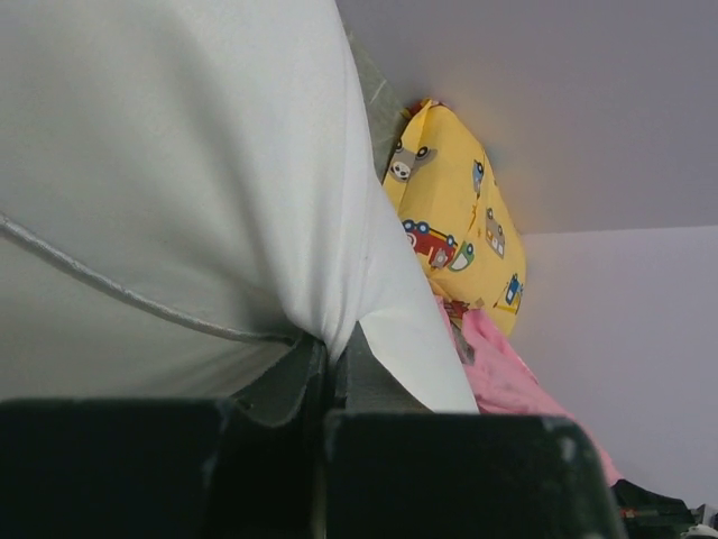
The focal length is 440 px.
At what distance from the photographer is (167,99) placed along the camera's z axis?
0.396 ft

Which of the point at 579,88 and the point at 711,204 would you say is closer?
the point at 579,88

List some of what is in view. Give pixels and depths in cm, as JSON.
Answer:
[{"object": "white fabric", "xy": [202, 180], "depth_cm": 12.4}]

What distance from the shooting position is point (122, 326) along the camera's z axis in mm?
132

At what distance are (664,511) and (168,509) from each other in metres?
0.698

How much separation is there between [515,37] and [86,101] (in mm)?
558

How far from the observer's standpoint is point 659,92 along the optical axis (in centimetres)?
57.2

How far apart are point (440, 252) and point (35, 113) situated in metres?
0.556

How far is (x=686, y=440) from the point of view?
731 mm

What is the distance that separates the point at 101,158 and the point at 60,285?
39 mm

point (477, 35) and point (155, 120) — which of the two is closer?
point (155, 120)

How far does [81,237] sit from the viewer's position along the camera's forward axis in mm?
125

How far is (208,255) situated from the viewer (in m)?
0.129

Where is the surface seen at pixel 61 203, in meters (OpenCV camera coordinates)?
(-0.083, -0.019, 0.122)

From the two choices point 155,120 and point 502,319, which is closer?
point 155,120

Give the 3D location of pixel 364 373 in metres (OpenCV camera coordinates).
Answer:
(0.001, 0.022, 0.094)

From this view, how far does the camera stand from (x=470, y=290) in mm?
723

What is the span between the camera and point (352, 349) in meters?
0.109
